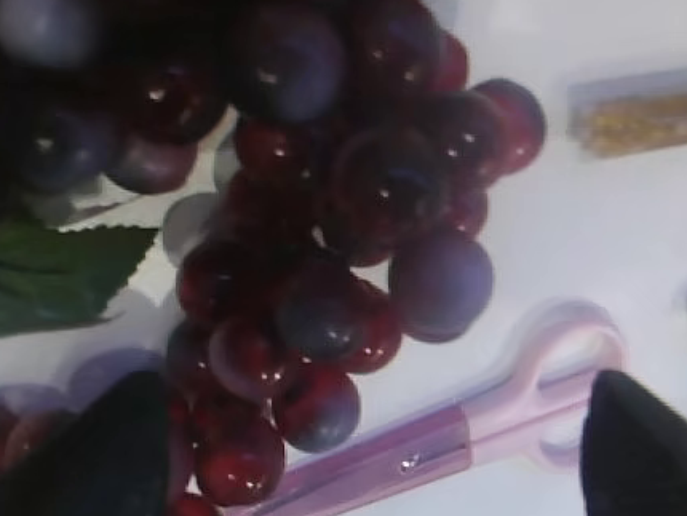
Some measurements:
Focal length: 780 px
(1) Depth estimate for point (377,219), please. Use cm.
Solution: 12.0 centimetres
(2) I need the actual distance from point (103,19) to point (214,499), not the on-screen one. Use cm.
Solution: 9.4 centimetres
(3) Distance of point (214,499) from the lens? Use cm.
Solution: 15.9 centimetres
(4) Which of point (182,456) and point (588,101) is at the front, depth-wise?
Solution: Point (182,456)
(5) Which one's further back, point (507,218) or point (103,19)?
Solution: Point (507,218)
